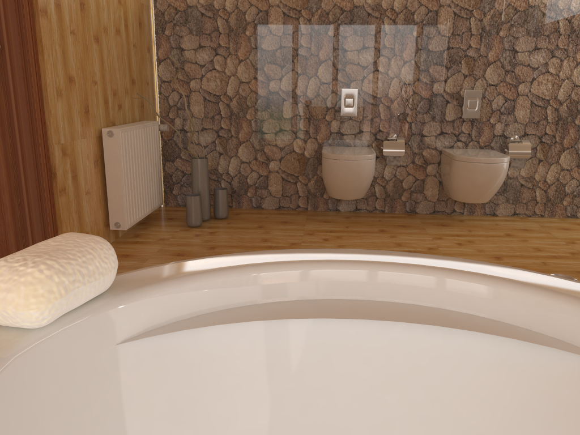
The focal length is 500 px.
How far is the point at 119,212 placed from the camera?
2978 mm

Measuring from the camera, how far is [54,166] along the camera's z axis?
2439 mm

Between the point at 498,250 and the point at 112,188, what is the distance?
2.33m

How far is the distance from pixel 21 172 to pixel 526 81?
326 cm

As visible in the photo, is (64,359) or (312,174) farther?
(312,174)

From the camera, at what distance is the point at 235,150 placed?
3851 millimetres

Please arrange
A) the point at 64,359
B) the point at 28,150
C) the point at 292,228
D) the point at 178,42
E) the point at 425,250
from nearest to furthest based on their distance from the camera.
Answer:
the point at 64,359, the point at 28,150, the point at 425,250, the point at 292,228, the point at 178,42

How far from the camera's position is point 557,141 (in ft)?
12.0

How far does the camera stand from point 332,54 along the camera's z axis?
3.62 metres

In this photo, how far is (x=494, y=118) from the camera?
3.64 metres

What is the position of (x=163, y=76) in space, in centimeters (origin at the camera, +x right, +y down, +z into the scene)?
(-95, -105, 375)

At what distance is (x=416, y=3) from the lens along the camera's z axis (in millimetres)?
3492

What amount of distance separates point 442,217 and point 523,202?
2.01 ft

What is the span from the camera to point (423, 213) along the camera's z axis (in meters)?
3.86

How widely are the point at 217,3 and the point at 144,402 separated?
136 inches

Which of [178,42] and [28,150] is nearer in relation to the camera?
[28,150]

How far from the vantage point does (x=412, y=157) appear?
12.3 ft

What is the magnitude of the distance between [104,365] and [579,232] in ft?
11.8

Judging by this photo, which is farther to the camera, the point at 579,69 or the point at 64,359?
the point at 579,69

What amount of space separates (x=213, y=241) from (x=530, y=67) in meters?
2.51

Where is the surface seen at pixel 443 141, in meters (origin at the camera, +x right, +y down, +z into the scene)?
(1.14, -0.56, 3.71)

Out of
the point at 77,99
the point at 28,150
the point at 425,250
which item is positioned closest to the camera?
the point at 28,150

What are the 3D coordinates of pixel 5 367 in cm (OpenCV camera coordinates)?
(-27, 14, 47)
